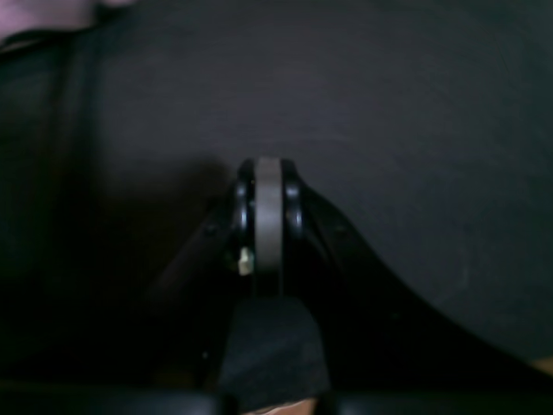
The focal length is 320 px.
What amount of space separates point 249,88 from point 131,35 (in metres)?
0.055

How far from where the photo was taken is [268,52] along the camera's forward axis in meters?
0.145

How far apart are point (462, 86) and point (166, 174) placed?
15.5 cm

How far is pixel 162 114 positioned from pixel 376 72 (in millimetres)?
104

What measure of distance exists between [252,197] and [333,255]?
0.033 metres

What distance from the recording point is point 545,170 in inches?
7.06

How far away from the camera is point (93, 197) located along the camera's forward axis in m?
0.149

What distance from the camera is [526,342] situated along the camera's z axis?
0.675 feet

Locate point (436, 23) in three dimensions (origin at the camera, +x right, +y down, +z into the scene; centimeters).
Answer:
(7.7, -8.9, 15.2)

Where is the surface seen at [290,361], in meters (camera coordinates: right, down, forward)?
(0.008, 0.089, 0.183)

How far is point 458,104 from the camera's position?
0.163m

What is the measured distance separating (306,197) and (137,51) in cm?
10.6

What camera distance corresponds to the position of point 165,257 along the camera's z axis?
15.9cm

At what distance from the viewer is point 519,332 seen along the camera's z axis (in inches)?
8.00

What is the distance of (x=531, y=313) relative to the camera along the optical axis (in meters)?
0.201

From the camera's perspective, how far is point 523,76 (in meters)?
0.164

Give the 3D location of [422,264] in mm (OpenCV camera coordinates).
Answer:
(84, 33, 182)
